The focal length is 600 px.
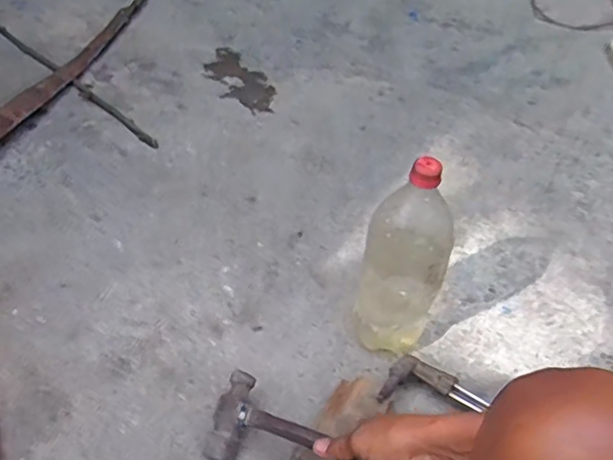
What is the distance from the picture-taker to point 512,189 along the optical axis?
3.425 ft

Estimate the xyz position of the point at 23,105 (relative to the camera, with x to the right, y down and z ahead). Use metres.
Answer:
(-0.511, -0.222, 1.101)

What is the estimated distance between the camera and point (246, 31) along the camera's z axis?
53.07 inches

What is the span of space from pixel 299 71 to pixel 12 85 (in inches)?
22.08

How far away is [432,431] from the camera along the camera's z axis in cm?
51.8

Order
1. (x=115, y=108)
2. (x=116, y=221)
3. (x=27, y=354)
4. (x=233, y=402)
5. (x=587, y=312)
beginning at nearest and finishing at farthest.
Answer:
1. (x=233, y=402)
2. (x=27, y=354)
3. (x=587, y=312)
4. (x=116, y=221)
5. (x=115, y=108)

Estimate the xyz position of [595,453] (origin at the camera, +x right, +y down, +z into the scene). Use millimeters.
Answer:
(148, 115, 305)

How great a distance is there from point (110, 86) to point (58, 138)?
17.2cm

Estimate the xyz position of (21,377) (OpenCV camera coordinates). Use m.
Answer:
(-0.369, 0.191, 0.753)

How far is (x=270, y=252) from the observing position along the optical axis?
919 mm

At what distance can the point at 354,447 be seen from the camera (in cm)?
54.7

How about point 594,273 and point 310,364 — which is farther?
point 594,273

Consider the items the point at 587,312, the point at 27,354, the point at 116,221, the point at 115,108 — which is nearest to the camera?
the point at 27,354

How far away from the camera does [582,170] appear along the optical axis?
3.571ft

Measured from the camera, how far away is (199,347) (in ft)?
2.620

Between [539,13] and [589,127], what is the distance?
407 mm

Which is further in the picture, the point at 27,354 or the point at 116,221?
the point at 116,221

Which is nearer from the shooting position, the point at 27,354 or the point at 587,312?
the point at 27,354

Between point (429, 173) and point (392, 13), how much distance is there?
2.976 feet

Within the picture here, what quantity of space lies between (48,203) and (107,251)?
0.494 ft

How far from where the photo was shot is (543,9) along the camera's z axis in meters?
1.467

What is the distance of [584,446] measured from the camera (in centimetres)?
30.7

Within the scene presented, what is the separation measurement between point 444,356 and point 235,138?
1.772 feet
